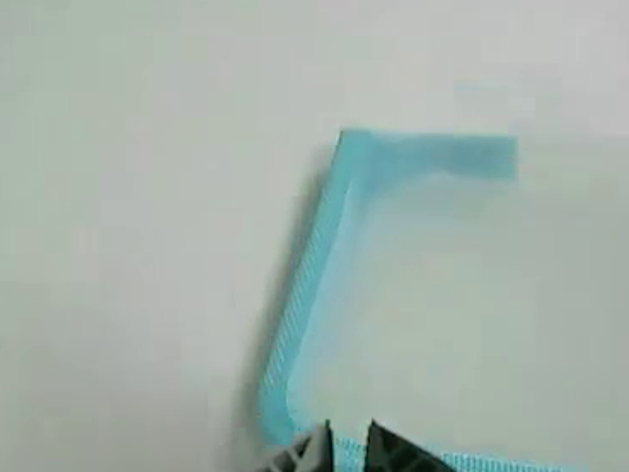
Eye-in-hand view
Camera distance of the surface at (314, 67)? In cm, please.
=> About 31.8 cm
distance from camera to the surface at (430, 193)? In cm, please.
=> About 27.0 cm
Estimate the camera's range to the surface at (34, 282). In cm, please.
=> About 28.6 cm
